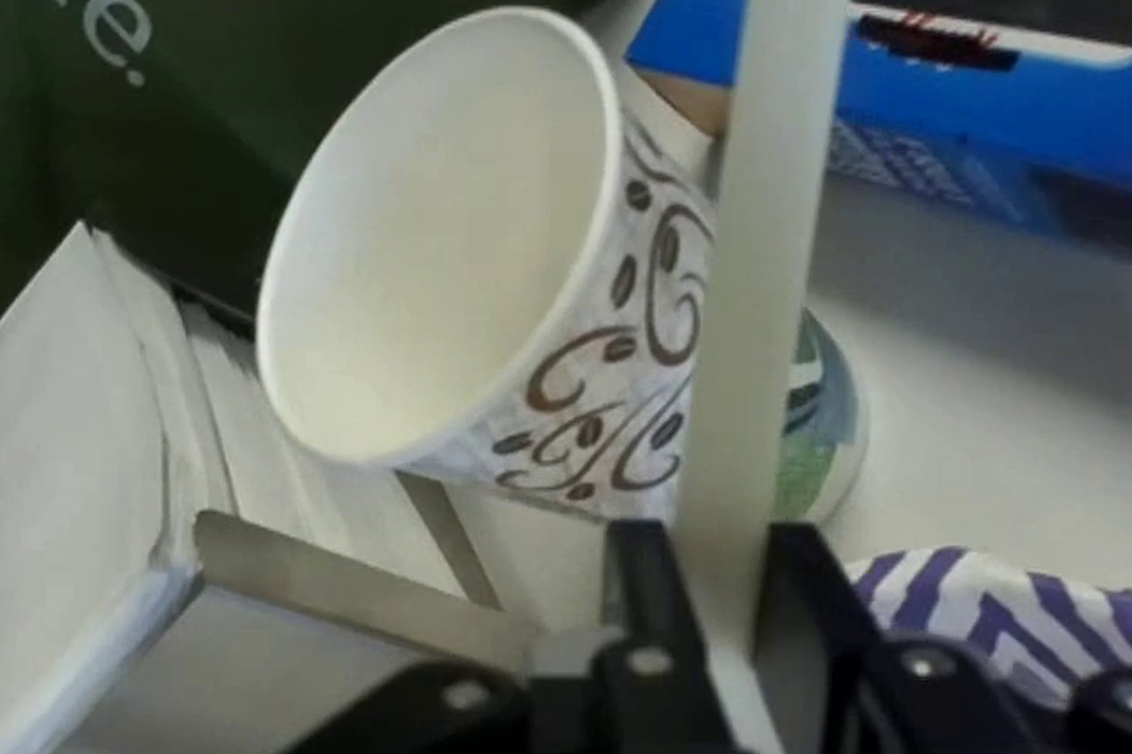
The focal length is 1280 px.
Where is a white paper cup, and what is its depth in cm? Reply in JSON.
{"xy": [486, 276], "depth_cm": 25.1}
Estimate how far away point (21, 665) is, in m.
0.257
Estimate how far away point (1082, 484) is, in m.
0.249
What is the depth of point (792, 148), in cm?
15.2
